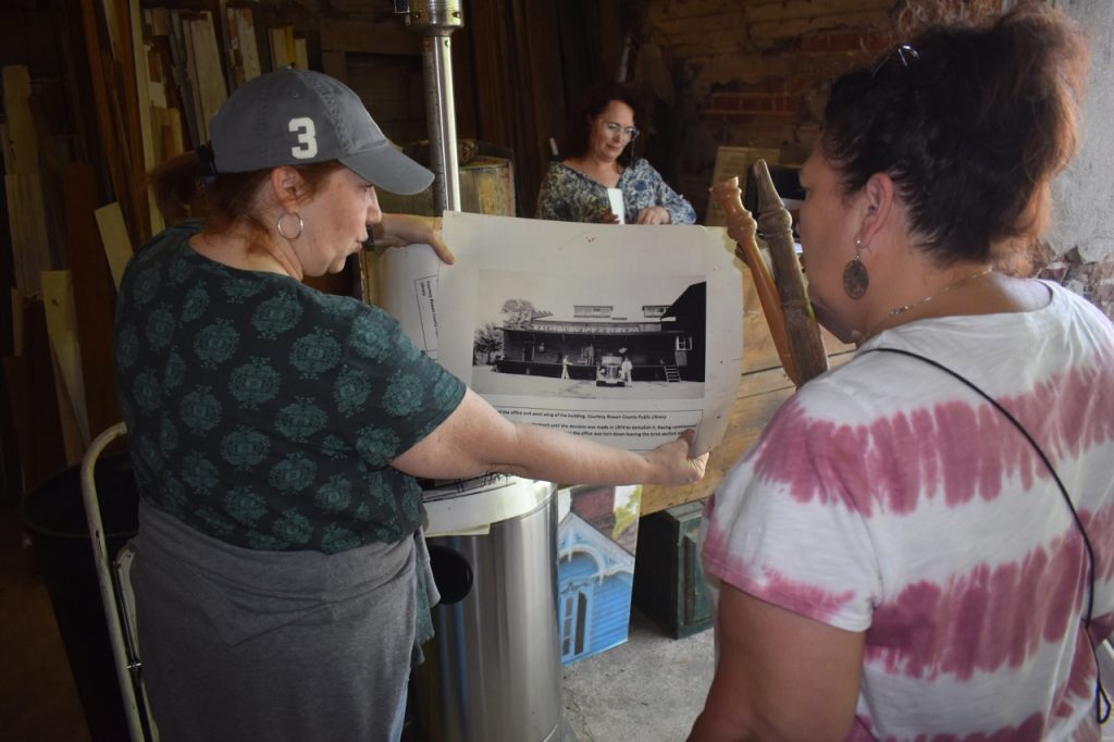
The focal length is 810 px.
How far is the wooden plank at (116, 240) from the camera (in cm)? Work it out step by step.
Edges: (99, 207), (119, 283)
Physical size ~ 29.6 cm
Size in the image = sqrt((119 - 99)**2 + (283 - 207)**2) = 79 px
Depth = focal length * physical size / size in the image = 810 * 29.6 / 79 = 303.5 cm
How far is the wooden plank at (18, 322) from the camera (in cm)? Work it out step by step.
Edges: (17, 289), (17, 356)
Physical size ~ 26.5 cm
Size in the image = 356 - 289 = 67 px
Depth = focal length * physical size / size in the image = 810 * 26.5 / 67 = 320.4 cm
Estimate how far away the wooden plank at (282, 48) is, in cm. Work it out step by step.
Edges: (279, 27), (283, 67)
Physical size ~ 19.7 cm
Size in the image = sqrt((283 - 279)**2 + (67 - 27)**2) = 40 px
Depth = focal length * physical size / size in the image = 810 * 19.7 / 40 = 398.9 cm
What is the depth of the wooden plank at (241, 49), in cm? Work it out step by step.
Edges: (233, 7), (245, 81)
Physical size ~ 33.3 cm
Size in the image = sqrt((245 - 233)**2 + (81 - 7)**2) = 75 px
Depth = focal length * physical size / size in the image = 810 * 33.3 / 75 = 359.6 cm
